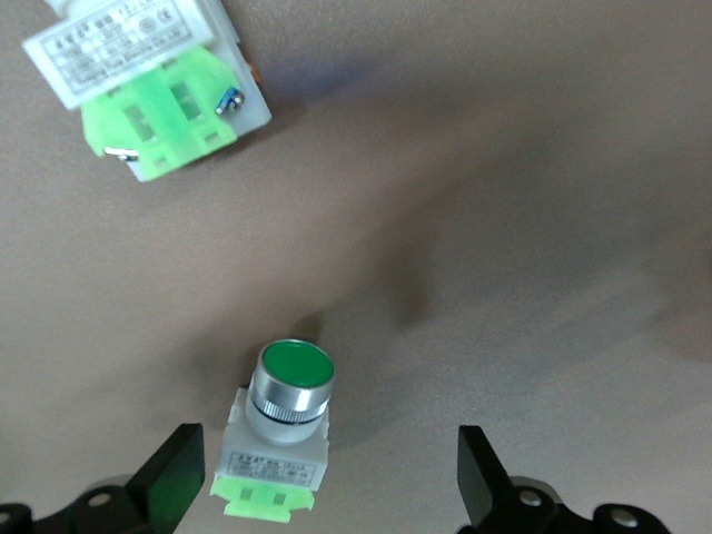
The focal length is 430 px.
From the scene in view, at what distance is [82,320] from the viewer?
0.149 metres

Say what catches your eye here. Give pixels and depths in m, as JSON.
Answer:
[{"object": "green button", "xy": [287, 427], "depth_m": 0.143}]

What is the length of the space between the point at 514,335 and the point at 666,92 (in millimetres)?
92

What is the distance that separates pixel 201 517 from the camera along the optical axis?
19.7 cm

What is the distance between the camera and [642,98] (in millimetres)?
129

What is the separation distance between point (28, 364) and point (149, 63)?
12.5 cm

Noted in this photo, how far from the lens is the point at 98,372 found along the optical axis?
0.158m

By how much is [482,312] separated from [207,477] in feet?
0.449

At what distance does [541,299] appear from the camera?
0.157 meters

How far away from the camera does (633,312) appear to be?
0.534 ft

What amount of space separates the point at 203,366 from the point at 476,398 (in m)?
0.109

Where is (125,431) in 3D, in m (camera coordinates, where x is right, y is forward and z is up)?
(-0.094, 0.172, -0.064)

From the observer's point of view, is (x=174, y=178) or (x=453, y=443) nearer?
(x=174, y=178)

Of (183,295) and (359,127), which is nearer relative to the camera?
(359,127)

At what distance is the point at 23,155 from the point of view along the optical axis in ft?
0.407

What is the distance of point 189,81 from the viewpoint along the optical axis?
9.4 cm

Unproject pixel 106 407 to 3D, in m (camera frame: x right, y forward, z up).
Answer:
(-0.098, 0.166, -0.053)

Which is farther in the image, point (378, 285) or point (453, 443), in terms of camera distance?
point (453, 443)
